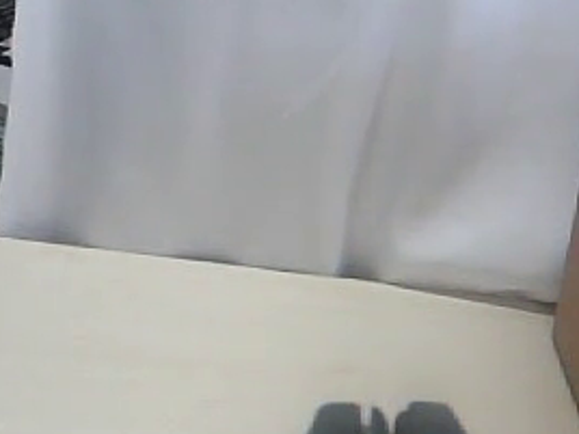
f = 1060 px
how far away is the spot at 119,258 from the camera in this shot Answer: It's 72.6cm away.
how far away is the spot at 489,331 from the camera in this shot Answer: It's 66.2cm away.
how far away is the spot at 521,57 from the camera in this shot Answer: It's 65.1cm away.
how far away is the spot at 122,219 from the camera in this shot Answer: It's 73.5cm away.
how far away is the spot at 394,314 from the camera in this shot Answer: It's 67.9cm away.
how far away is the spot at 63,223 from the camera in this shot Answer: It's 74.3cm away.
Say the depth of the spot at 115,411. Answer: I'd estimate 55.1cm.
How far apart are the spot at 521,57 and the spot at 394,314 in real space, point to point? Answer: Around 18.1cm.
